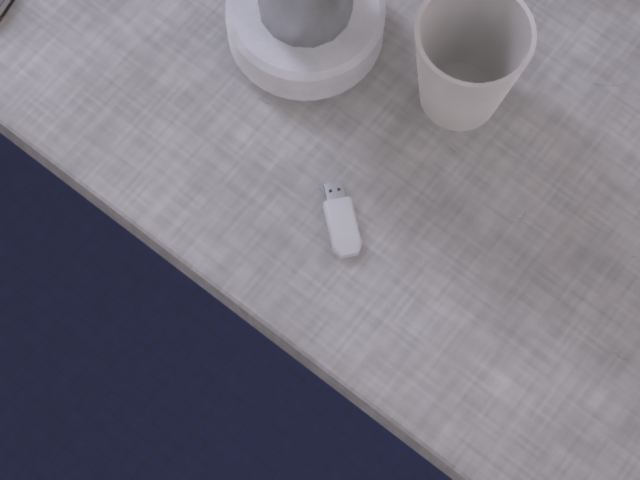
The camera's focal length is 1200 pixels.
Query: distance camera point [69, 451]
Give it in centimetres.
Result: 158.5
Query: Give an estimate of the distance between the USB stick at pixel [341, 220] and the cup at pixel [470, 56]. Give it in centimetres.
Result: 13.8
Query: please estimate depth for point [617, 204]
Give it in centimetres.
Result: 75.0
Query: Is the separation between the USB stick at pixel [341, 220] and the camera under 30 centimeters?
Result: No
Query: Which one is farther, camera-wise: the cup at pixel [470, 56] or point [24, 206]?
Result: point [24, 206]
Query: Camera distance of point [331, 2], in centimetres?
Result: 70.1
